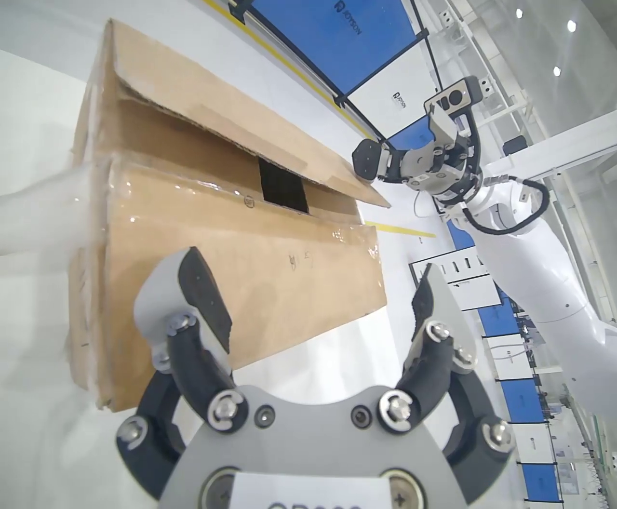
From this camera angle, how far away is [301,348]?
404 millimetres

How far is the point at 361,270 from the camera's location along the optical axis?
31.4 cm

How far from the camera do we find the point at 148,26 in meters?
1.02

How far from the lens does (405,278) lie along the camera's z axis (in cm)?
276.3

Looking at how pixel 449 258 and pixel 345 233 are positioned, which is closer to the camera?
pixel 345 233

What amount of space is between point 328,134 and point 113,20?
93.78 inches

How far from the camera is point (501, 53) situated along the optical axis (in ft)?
13.43

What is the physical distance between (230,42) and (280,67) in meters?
0.55

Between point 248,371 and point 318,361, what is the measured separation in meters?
0.15

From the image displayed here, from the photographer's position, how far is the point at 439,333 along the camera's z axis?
7.8 cm

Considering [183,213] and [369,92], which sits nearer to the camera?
[183,213]

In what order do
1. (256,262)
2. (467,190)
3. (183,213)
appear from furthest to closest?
(467,190)
(256,262)
(183,213)

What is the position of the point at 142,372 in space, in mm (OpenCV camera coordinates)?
(-80, 55, 103)

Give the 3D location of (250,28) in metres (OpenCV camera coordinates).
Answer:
(-0.494, -1.808, 1.724)

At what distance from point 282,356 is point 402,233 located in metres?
3.17

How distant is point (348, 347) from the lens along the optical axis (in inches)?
19.93

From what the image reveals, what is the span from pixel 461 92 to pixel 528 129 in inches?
247.68

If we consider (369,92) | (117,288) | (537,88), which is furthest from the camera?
(537,88)

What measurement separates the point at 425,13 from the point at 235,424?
5999 mm

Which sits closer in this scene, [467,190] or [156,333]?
[156,333]

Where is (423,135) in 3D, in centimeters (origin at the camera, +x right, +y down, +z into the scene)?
(180.0, -195.0, 366.7)

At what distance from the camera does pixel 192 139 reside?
16.5 centimetres

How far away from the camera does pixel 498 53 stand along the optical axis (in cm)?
406.0
